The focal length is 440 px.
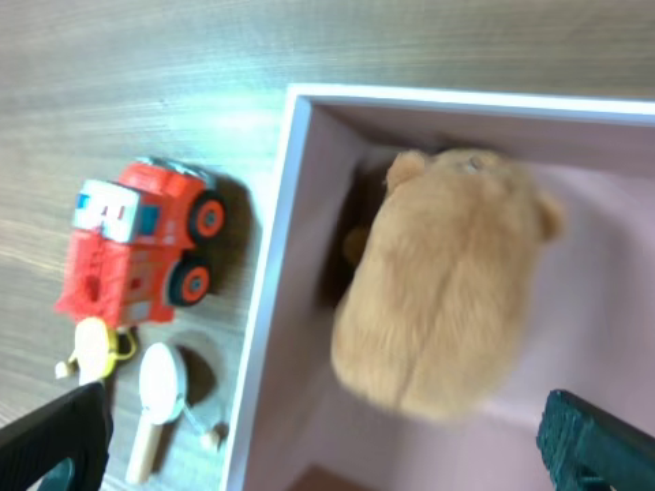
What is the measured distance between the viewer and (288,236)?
0.599ft

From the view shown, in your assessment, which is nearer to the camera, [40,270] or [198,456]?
[198,456]

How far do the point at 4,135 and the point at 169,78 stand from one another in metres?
0.199

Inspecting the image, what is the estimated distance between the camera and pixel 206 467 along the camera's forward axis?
0.298 meters

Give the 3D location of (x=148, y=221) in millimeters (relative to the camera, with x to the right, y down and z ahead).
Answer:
(-99, -13, 246)

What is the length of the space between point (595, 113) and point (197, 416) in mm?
287

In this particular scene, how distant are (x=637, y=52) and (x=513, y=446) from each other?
19.9 cm

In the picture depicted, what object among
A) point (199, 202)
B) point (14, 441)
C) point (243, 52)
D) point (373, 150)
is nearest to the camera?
point (14, 441)

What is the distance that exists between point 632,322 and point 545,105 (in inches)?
4.73

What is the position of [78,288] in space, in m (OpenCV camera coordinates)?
(-0.143, 0.025, 0.255)

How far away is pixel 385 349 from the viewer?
165 millimetres

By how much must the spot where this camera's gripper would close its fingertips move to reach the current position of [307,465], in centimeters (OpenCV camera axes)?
(-1.3, 9.7, 16.8)

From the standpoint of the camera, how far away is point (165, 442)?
313 millimetres

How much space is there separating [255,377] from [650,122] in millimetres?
166

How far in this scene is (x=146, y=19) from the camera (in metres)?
0.336

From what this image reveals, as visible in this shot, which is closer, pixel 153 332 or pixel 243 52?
pixel 243 52

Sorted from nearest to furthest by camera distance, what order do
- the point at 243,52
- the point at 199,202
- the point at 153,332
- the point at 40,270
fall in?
the point at 199,202 → the point at 243,52 → the point at 153,332 → the point at 40,270

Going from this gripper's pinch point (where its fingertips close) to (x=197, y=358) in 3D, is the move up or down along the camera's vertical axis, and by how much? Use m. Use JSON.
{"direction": "down", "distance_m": 0.043}

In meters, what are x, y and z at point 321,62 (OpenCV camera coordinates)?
(-0.004, -0.114, 0.273)

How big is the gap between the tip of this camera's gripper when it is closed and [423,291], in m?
0.073

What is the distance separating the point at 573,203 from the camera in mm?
211

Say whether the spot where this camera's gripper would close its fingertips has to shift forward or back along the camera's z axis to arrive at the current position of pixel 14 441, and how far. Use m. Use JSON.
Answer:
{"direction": "back", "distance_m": 0.029}

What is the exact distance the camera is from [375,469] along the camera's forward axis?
248 mm

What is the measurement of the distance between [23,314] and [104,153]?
162mm

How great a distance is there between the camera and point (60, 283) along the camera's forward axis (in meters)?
0.365

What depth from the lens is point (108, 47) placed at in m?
0.352
